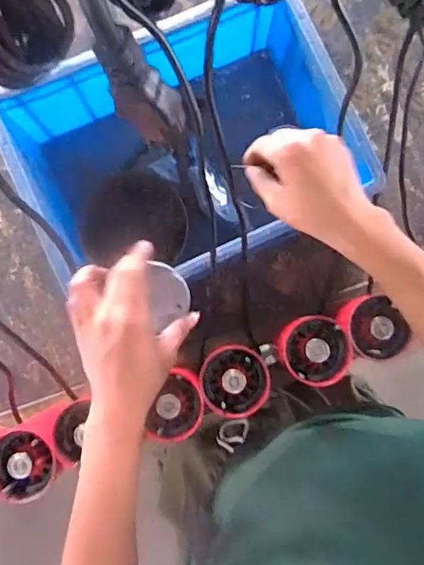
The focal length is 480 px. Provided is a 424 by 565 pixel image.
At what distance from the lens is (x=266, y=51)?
2.369 feet

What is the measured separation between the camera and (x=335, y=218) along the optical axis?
41.8cm

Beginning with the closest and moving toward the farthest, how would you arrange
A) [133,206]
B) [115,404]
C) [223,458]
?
[115,404] < [223,458] < [133,206]

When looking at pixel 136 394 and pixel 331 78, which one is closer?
pixel 136 394

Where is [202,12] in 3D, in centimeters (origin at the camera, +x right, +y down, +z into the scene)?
(-1.2, -34.1, 59.9)

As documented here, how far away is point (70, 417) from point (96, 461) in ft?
0.472

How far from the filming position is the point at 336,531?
1.087ft

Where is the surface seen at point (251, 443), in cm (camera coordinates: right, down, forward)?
(4.8, 19.5, 57.9)

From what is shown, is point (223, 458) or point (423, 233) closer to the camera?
point (223, 458)

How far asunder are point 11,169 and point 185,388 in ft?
1.064

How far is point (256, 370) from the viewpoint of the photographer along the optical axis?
0.558 metres

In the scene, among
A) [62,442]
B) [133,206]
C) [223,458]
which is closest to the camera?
[62,442]

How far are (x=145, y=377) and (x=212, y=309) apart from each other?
240mm

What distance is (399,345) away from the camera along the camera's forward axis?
1.788 ft

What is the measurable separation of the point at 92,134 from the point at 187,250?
1.132 ft

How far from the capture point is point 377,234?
0.413 meters

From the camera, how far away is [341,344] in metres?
0.556

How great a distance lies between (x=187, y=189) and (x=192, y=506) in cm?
40.9

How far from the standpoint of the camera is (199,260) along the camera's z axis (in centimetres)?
55.1

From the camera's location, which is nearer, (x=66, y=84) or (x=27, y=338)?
(x=66, y=84)

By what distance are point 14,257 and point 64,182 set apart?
0.193m

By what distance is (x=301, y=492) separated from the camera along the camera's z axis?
0.378 m

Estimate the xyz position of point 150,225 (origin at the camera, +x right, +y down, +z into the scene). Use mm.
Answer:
(-88, -82, 687)
